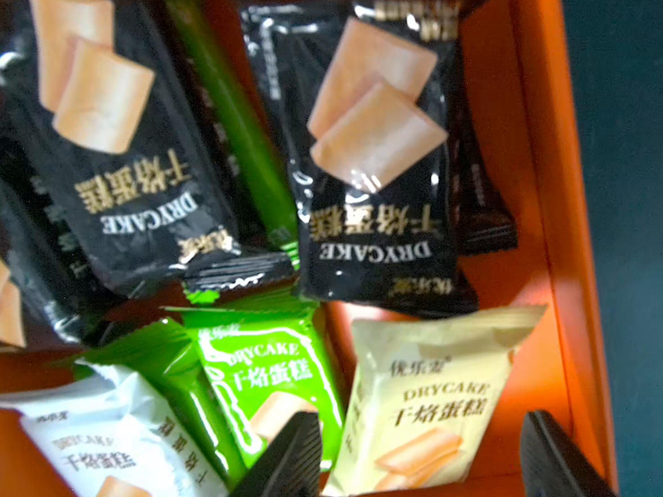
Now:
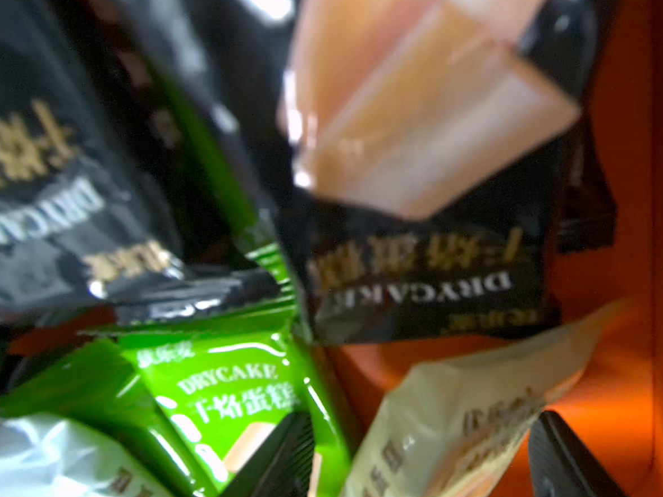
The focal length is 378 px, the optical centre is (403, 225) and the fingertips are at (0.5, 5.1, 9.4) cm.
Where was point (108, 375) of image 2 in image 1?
[166, 348]
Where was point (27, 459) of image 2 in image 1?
[107, 399]
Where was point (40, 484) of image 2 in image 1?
[113, 420]
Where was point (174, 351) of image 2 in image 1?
[226, 330]
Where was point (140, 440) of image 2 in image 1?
[181, 401]
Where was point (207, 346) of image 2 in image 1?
[250, 328]
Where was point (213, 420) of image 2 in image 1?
[245, 388]
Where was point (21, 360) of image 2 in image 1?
[109, 325]
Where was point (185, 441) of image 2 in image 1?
[220, 404]
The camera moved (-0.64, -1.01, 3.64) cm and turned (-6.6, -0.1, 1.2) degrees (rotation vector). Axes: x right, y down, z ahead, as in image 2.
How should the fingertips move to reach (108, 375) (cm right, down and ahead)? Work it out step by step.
Same point in image 1: (166, 348)
Lens distortion: small
Without the rotation = (166, 348) rotated by (6.6, 0.1, -1.2) degrees = (176, 306)
Disparity in y = 306 − 375 = -69 px
Pixels from centre = 306 − 225 = 81 px
Depth = (focal length × move down − pixels from centre × move ahead) / disparity = (378 × (-1.01) − 81 × 3.64) / (-69) = (-381.78 − 294.84) / (-69) = -676.62 / (-69) = 9.8 cm
Right of the camera ≈ -7.7 cm
Down from the camera ≈ 3.6 cm
From the fingertips = (right, down, depth) − fingertips = (-7.7, 3.6, 9.8) − (0.5, 5.1, 9.4) = (-8.2, -1.5, 0.4) cm
Would closing now pinch that exact spot? no
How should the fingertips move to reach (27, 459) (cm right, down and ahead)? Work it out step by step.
Same point in image 1: (107, 399)
Lens distortion: small
Without the rotation = (107, 399) rotated by (6.6, 0.1, -1.2) degrees = (124, 354)
Disparity in y = 354 − 459 = -105 px
Pixels from centre = 354 − 225 = 129 px
Depth = (focal length × move down − pixels from centre × move ahead) / disparity = (378 × (-1.01) − 129 × 3.64) / (-105) = (-381.78 − 469.56) / (-105) = -851.34 / (-105) = 8.1 cm
Right of the camera ≈ -8.1 cm
Down from the camera ≈ 4.7 cm
From the fingertips = (right, down, depth) − fingertips = (-8.1, 4.7, 8.1) − (0.5, 5.1, 9.4) = (-8.6, -0.4, -1.3) cm
Would closing now pinch that exact spot? no
